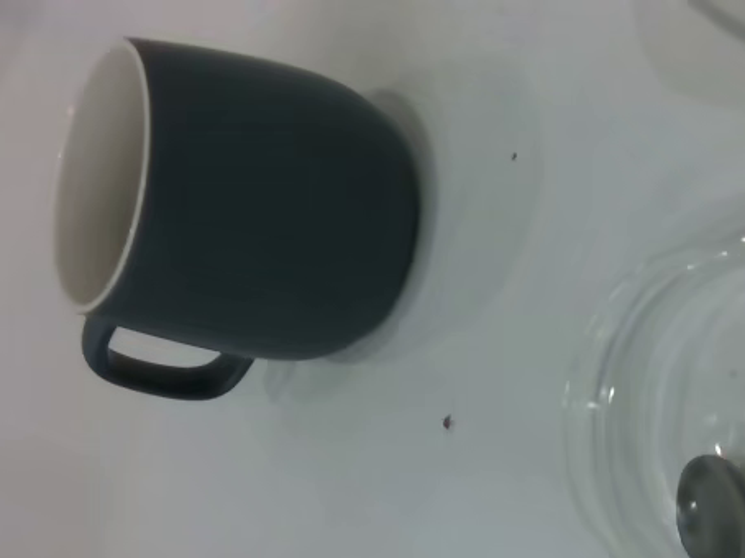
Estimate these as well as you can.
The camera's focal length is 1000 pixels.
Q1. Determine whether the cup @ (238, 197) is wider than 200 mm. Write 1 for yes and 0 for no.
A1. 0

